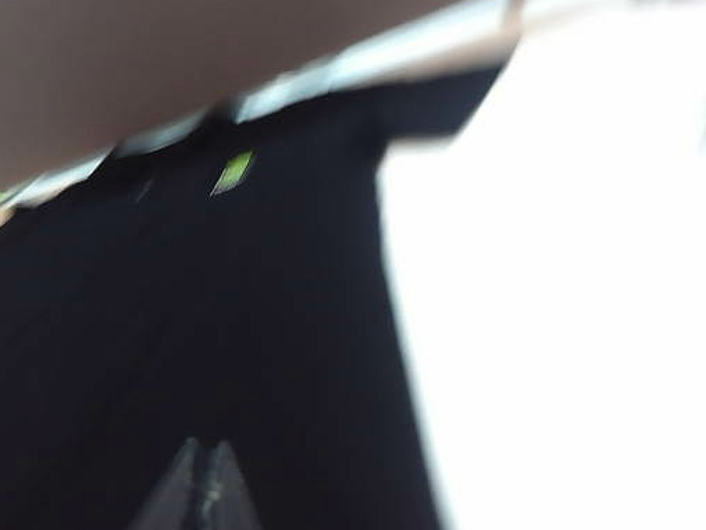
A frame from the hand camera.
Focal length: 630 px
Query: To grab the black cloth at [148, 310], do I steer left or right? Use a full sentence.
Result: Relative to the end effector, the black cloth at [148, 310] falls on the left.
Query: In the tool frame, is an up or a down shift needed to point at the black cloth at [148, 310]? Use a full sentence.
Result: In the gripper's frame, pointing straight at the black cloth at [148, 310] requires the gripper to move down.
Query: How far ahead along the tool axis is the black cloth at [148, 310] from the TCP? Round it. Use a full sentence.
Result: Depth-wise, along the approach, the black cloth at [148, 310] lies in front of the fingers by 12 inches.
